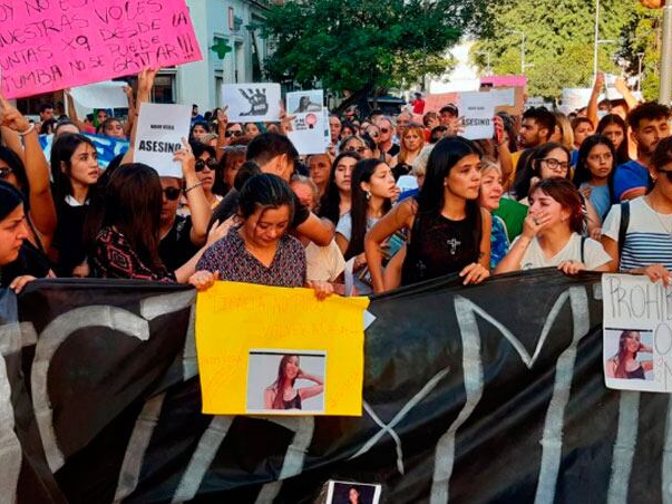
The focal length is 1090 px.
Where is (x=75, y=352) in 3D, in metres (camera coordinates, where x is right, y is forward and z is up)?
(-0.96, 3.96, -0.37)

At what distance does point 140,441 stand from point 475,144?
86.2 inches

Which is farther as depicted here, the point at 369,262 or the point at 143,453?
the point at 369,262

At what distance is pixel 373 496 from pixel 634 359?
1141mm

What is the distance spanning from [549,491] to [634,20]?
193 feet

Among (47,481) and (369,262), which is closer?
(47,481)

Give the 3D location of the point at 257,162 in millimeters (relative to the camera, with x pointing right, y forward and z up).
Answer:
(-404, 5619, 464)

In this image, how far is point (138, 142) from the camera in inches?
236

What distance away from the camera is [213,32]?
109 ft

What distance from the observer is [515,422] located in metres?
4.17

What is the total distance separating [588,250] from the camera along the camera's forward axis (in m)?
4.72

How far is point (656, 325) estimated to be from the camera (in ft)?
13.9

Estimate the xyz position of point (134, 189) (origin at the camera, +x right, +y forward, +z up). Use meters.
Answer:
(-0.84, 4.53, 0.26)

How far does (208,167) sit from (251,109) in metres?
3.01

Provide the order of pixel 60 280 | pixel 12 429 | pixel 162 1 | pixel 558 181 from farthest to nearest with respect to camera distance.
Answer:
pixel 162 1
pixel 558 181
pixel 60 280
pixel 12 429

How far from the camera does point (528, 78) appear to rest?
55.4m

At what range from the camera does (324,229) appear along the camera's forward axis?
504 cm

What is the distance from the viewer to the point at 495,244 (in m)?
5.37

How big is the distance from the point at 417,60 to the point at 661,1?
973 inches

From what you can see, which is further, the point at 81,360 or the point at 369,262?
the point at 369,262

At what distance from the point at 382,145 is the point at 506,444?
8030mm

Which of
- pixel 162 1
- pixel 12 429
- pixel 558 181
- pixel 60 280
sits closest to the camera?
pixel 12 429

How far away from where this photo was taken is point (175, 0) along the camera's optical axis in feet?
21.8
